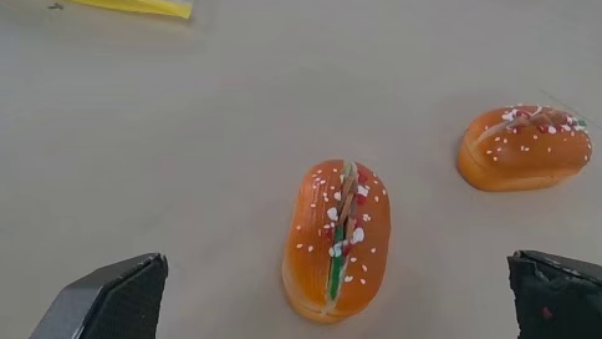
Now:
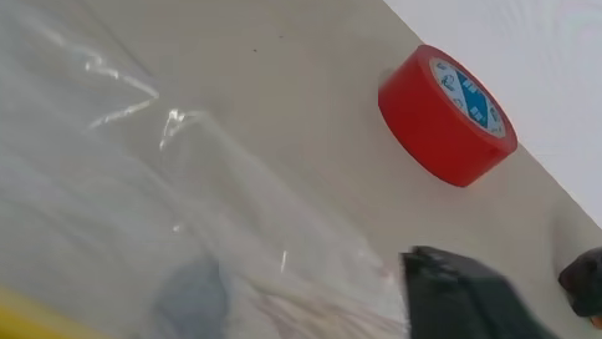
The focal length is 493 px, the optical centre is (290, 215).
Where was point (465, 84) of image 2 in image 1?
out of view
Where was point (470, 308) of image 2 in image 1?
on the gripper
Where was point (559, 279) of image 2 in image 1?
out of view
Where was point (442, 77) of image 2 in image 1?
out of view
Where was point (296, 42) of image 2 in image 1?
out of view
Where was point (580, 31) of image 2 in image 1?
out of view
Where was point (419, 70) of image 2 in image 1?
out of view
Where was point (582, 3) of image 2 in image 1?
out of view
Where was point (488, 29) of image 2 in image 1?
out of view
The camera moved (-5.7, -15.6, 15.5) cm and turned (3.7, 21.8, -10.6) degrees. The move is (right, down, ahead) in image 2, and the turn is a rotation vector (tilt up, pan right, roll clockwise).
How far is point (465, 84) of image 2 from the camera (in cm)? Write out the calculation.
Match in image 1: out of view, so can't triangulate
Depth ≈ 42.3 cm
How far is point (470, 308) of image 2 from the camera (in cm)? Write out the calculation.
Match in image 1: it moves with the camera, so can't triangulate
Depth ≈ 7.1 cm
